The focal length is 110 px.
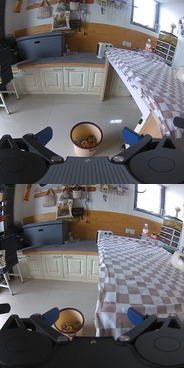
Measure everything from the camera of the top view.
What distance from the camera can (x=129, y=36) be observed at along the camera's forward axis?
5.514 feet

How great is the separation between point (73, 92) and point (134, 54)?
3.335ft

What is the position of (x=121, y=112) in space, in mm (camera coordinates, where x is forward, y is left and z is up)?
(1336, -388, -270)

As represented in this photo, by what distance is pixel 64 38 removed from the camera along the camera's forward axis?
1.500m

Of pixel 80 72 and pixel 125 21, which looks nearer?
pixel 80 72

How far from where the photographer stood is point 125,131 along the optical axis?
0.432 ft

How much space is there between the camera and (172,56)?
4.360 ft

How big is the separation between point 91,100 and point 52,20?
1.524 metres

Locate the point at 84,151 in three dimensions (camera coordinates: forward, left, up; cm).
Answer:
(69.0, 5.5, -43.9)

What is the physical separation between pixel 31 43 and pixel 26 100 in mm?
872

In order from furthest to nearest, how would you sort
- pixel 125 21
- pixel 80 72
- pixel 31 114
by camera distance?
1. pixel 125 21
2. pixel 80 72
3. pixel 31 114

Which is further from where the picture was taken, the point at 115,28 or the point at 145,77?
the point at 115,28

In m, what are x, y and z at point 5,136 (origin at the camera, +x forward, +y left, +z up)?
(0.071, 0.085, -0.041)

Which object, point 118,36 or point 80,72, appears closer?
point 80,72

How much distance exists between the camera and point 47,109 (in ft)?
4.219

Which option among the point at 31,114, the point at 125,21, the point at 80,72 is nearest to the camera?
the point at 31,114

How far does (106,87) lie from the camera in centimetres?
146.3

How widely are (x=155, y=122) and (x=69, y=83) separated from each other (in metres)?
1.294

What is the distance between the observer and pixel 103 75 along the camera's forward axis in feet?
4.774

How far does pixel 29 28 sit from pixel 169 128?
2200mm

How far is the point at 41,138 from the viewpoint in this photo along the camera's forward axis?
0.337ft

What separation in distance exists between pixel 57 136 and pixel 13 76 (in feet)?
3.846

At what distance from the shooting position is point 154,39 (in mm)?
1697
